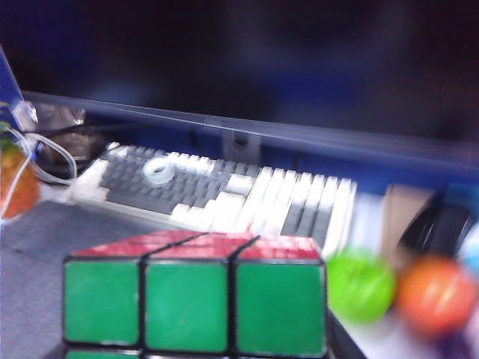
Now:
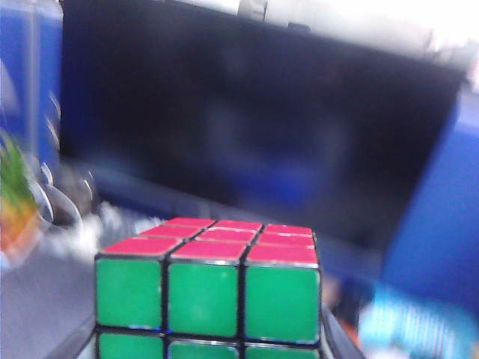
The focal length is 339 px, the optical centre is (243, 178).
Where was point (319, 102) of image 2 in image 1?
out of view
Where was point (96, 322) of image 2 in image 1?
on the gripper
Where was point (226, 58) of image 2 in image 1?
out of view
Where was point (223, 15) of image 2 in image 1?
out of view
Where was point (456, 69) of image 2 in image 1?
out of view
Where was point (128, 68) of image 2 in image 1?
out of view
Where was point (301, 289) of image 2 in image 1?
moved
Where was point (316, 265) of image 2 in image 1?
on the gripper
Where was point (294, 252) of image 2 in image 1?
moved
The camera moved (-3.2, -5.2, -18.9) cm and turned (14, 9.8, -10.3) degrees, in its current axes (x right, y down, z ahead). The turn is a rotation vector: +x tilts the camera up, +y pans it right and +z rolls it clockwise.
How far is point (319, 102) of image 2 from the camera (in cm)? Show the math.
In image 1: out of view, so can't triangulate
Depth by eye ≈ 48.4 cm
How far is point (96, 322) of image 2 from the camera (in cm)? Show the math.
In image 1: it moves with the camera, so can't triangulate
Depth by eye ≈ 8.7 cm
